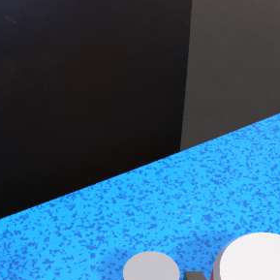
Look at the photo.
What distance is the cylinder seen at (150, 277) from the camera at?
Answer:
The camera is 28.6 centimetres from the cylinder seen at (150, 277).
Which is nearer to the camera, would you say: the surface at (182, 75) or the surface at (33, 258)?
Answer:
The surface at (33, 258), it seems.
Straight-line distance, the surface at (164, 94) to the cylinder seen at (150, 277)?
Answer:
It comes to 60.3 centimetres.
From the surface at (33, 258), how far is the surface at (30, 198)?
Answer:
Roughly 49.8 centimetres.
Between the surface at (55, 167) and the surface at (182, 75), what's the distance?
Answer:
Roughly 32.4 centimetres in a straight line.
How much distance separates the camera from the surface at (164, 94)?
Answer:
85.4 centimetres or so.
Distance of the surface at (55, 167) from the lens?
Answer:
The camera is 79.6 centimetres from the surface at (55, 167).
